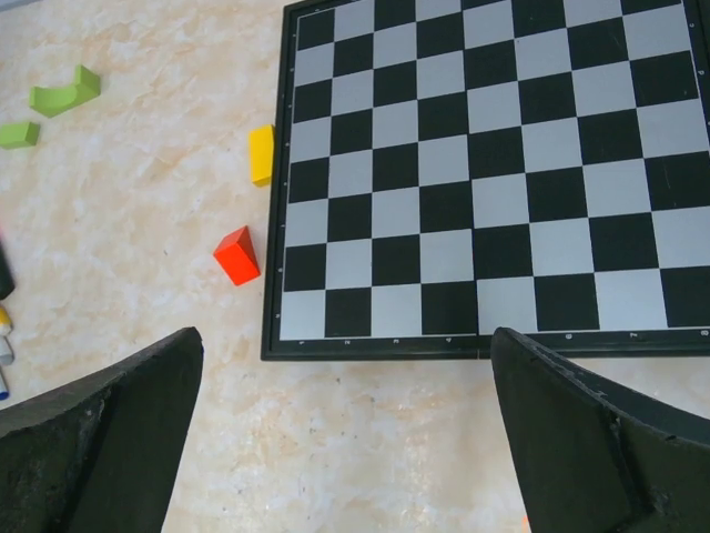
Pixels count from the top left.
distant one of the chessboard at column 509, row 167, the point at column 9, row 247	the point at column 9, row 247
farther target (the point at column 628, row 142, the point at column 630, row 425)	the point at column 628, row 142
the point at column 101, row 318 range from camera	45.0 centimetres
